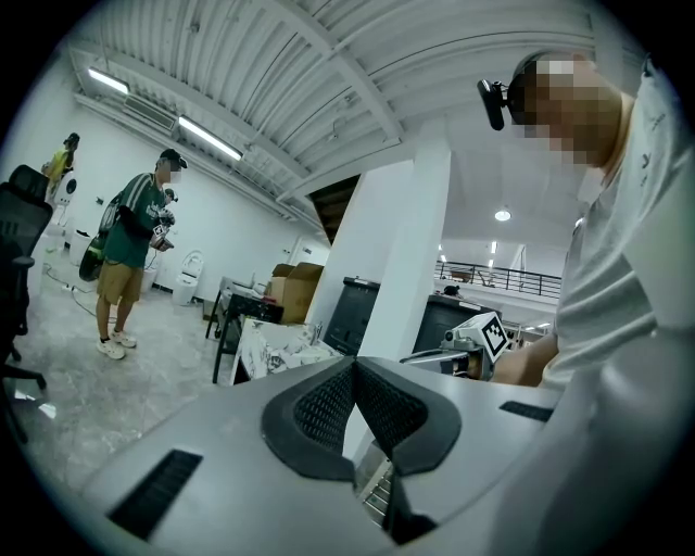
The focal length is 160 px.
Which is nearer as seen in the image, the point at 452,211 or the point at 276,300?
the point at 276,300

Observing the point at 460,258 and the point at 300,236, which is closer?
the point at 300,236

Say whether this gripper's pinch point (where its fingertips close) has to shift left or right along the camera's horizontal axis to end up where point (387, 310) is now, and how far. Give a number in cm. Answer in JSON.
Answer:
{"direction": "right", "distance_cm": 18.3}

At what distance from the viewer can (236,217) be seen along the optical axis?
3.092m

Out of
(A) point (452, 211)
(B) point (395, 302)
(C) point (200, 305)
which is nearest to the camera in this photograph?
(B) point (395, 302)

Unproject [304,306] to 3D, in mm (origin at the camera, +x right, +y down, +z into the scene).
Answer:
(-495, 307, 1707)

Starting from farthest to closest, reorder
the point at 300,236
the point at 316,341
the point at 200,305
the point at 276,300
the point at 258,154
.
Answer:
the point at 300,236 → the point at 200,305 → the point at 258,154 → the point at 276,300 → the point at 316,341

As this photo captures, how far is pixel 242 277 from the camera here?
338.3 centimetres

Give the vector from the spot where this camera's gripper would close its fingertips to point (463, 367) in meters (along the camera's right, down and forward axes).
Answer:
(0.168, 0.087, 0.100)

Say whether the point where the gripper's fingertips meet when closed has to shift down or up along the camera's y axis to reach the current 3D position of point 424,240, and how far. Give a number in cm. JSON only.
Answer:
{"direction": "up", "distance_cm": 25.8}

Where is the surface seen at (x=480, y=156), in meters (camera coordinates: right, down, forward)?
(3.572, -3.351, 3.202)

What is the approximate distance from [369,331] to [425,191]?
0.931 meters

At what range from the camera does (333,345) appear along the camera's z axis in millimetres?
1357

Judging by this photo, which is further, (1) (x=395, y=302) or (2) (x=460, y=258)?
(2) (x=460, y=258)

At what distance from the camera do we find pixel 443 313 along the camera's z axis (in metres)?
0.937

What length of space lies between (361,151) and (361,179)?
1.104 feet

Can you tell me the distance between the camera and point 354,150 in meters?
1.819

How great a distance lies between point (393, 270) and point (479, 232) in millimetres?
7461

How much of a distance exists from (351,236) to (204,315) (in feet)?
9.059

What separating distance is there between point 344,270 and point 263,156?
2.658m

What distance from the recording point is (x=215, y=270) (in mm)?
2915

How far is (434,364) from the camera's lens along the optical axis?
8.07 inches

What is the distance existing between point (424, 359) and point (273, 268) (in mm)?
4280

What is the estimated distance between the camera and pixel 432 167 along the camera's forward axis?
3.148ft

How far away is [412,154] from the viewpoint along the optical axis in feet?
4.516

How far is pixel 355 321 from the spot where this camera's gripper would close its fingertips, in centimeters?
125.0

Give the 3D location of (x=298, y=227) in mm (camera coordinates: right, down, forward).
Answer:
(-1449, -1394, 4291)
